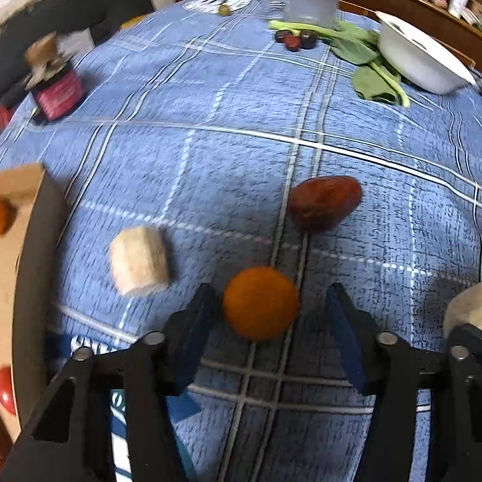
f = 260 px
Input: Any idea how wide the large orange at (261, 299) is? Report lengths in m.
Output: Looks like 0.032 metres.
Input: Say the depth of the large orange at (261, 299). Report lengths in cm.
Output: Its depth is about 10.3 centimetres.
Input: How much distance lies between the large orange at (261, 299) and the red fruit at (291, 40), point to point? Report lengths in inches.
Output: They're about 11.4 inches apart.
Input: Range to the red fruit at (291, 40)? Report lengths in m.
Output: Depth: 0.249 metres.
